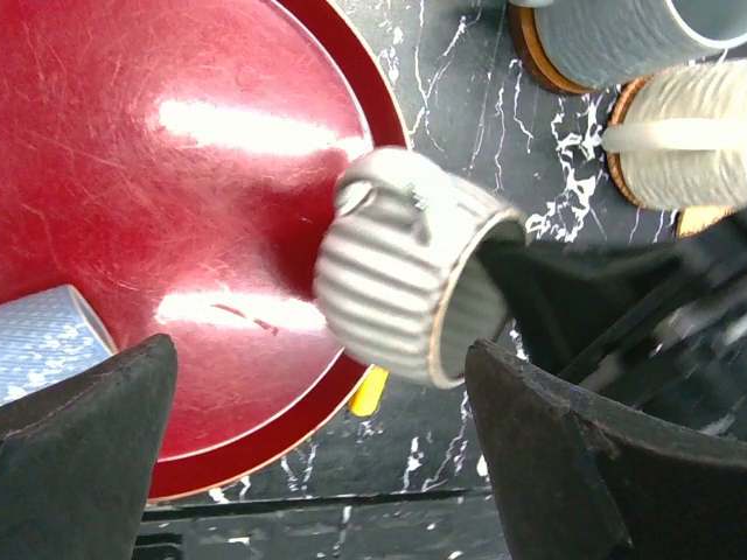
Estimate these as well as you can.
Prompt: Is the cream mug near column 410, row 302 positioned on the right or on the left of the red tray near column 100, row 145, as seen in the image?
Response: right

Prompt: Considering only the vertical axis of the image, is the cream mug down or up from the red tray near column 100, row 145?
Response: down

